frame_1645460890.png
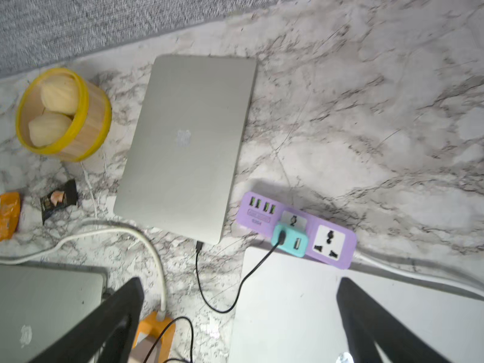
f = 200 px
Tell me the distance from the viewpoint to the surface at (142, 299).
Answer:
9.9 centimetres
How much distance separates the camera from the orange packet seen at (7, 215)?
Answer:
41.7 centimetres
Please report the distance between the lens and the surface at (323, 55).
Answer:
34.6 centimetres
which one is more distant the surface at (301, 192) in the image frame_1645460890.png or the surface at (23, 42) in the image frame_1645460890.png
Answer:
the surface at (23, 42) in the image frame_1645460890.png
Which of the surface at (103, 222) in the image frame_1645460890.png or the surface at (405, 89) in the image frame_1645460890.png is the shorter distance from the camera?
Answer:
the surface at (405, 89) in the image frame_1645460890.png
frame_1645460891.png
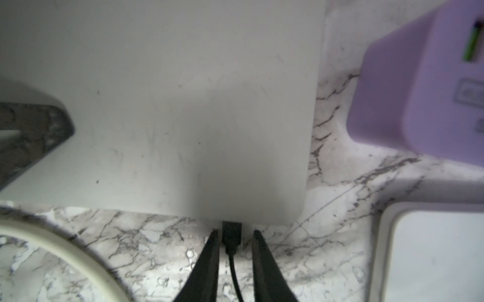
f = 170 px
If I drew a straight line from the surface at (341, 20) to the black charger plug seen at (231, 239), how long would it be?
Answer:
11.6 centimetres
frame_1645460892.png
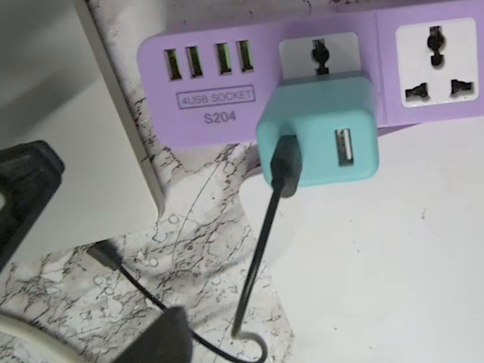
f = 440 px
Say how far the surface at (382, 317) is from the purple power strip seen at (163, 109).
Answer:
15.0 centimetres
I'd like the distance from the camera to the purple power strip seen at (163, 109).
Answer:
20.7 centimetres
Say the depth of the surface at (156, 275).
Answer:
28.2 centimetres
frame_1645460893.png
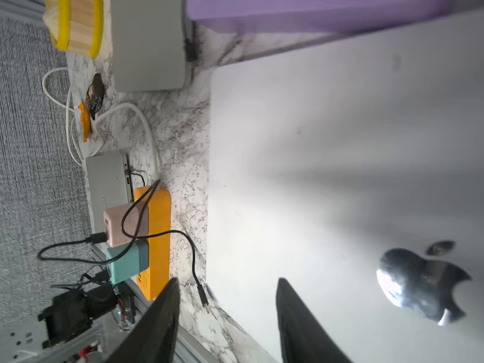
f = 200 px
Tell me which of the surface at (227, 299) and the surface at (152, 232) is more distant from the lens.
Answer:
the surface at (152, 232)
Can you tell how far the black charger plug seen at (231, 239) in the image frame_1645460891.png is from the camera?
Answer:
9.1 centimetres
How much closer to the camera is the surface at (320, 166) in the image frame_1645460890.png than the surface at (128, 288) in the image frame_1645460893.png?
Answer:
13.4 centimetres
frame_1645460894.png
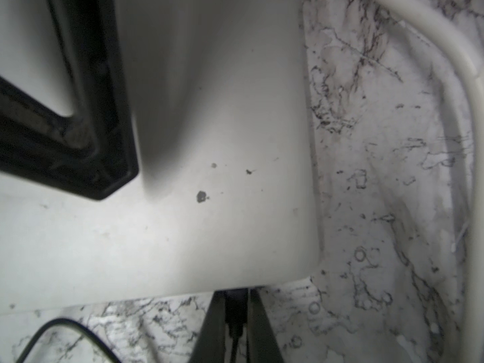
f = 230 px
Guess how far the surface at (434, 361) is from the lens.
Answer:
10.3 centimetres
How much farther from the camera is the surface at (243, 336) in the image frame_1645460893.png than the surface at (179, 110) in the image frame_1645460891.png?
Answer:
12.6 centimetres
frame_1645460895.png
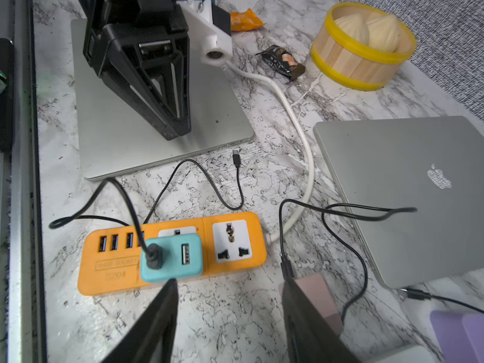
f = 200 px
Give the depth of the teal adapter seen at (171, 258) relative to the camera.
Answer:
13.4 centimetres
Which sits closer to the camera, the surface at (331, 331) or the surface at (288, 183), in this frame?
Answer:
the surface at (331, 331)
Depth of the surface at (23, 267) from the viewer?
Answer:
17.8 centimetres
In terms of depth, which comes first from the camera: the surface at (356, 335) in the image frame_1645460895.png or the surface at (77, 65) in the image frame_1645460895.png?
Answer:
the surface at (356, 335) in the image frame_1645460895.png
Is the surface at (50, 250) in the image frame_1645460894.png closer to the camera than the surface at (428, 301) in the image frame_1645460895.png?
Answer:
yep
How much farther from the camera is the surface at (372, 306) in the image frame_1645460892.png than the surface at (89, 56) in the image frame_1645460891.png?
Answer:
16.3 centimetres
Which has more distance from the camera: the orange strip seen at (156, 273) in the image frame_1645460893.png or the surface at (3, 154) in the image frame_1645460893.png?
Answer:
the surface at (3, 154) in the image frame_1645460893.png
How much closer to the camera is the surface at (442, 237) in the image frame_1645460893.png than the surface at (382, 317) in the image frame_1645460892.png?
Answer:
14.9 centimetres
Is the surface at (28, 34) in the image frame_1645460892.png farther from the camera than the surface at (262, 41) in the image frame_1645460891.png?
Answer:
yep
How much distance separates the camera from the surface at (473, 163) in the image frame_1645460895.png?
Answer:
33.6 centimetres
